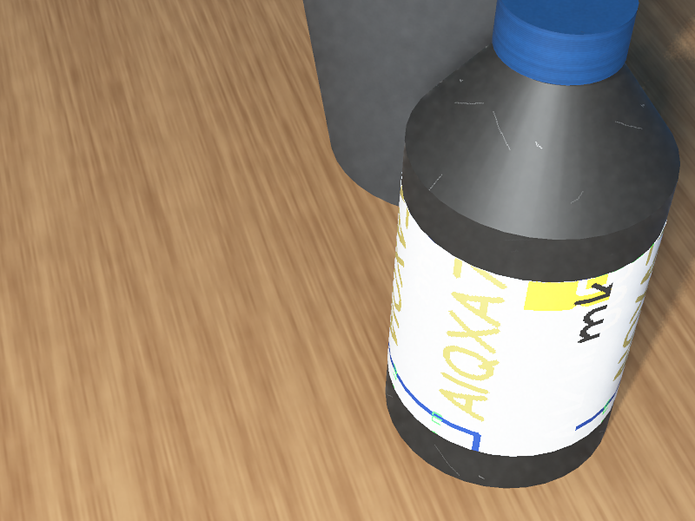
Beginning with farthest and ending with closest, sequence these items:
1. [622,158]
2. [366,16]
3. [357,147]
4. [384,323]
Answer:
1. [357,147]
2. [384,323]
3. [366,16]
4. [622,158]

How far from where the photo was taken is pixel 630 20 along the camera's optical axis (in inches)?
10.26

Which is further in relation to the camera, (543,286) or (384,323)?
(384,323)

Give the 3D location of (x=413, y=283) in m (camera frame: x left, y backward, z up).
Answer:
(-0.016, -0.308, -0.006)

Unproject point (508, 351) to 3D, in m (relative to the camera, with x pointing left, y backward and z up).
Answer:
(-0.039, -0.300, -0.022)

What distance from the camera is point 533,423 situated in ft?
1.05

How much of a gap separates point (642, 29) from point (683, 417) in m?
0.20

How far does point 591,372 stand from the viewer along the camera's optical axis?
12.27 inches

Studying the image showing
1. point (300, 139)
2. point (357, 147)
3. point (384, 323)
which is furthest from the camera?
point (300, 139)

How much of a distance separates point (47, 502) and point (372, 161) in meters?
0.15

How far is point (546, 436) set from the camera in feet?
1.07

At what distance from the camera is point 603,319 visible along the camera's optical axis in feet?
0.98

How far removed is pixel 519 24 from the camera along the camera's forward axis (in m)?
0.26

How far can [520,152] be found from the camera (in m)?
0.27

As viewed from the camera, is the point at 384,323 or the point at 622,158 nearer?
the point at 622,158

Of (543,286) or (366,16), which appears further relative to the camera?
(366,16)

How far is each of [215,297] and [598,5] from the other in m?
0.17

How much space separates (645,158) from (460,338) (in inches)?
2.47

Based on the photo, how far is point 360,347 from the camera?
14.76 inches

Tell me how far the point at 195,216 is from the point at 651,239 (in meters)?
0.17

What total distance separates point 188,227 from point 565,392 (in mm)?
151

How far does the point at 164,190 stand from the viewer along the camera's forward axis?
1.386 feet

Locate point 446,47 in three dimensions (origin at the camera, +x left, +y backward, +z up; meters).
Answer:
(-0.028, -0.354, 0.061)
